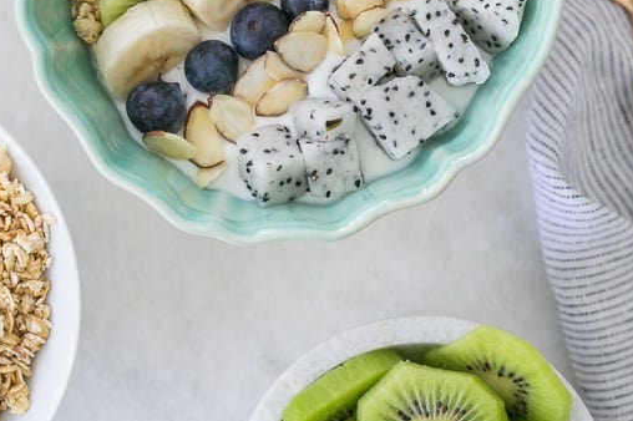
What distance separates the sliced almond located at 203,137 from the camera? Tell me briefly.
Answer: 650 millimeters from the camera.
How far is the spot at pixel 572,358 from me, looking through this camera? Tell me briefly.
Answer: 675 millimeters from the camera.
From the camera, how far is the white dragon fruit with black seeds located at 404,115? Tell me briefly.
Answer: Approximately 640 millimeters.
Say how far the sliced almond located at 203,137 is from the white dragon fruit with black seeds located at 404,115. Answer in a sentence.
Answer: They're about 61 millimeters apart.
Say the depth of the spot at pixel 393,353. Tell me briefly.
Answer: About 635 millimeters from the camera.
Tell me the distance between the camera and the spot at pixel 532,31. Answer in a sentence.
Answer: It's 639 millimeters away.
